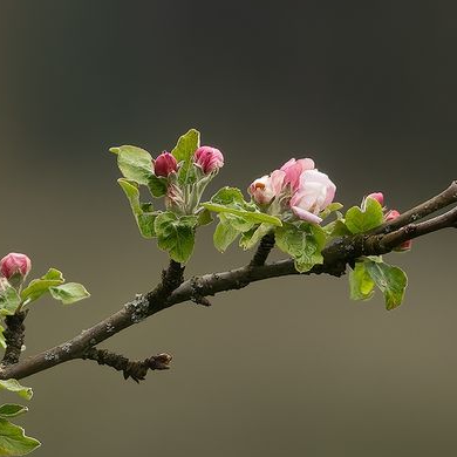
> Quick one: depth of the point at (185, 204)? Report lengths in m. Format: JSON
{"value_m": 0.698}
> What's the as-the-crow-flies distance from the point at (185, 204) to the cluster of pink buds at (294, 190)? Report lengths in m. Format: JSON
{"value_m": 0.043}
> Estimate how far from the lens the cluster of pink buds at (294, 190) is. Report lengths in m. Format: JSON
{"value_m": 0.691}
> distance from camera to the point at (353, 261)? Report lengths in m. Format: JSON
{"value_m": 0.695}
